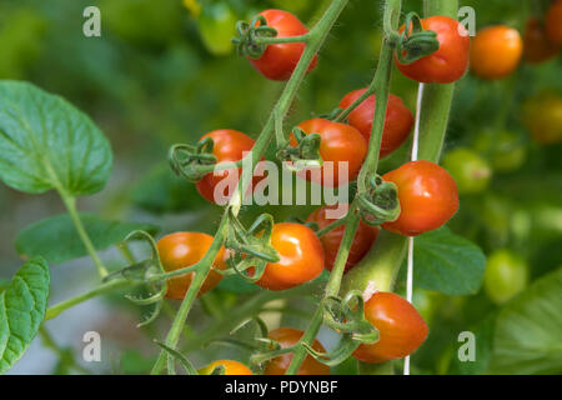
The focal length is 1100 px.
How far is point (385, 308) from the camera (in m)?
0.384
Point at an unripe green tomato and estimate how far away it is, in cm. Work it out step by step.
Location: (505, 275)
Edge pixels: (498, 303), (510, 251)
Span in the image = √((510 - 498)² + (303 - 251)²) = 53 px
True span ≈ 2.9 cm
Distance = focal length × true span / span in the image = 1100 × 2.9 / 53 = 60.2 cm
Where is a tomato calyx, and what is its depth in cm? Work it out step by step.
Location: (144, 276)
Edge pixels: (136, 230), (151, 321)
Span in the image = √((151 - 136)² + (321 - 230)²) = 92 px
True span ≈ 3.2 cm
Distance = focal length × true span / span in the image = 1100 × 3.2 / 92 = 38.3 cm
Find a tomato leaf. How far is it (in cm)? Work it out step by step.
Location: (68, 239)
Edge pixels: (15, 244), (155, 226)
Span in the image = √((155 - 15)² + (244 - 226)²) = 141 px
True span ≈ 6.9 cm
Distance = focal length × true span / span in the image = 1100 × 6.9 / 141 = 53.8 cm
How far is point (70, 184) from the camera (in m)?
0.533
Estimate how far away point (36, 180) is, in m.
0.519
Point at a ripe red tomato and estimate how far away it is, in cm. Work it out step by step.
Location: (422, 198)
Edge pixels: (414, 235), (430, 163)
Span in the image = √((430 - 414)² + (235 - 163)²) = 74 px
True span ≈ 2.6 cm
Distance = focal length × true span / span in the image = 1100 × 2.6 / 74 = 38.6 cm
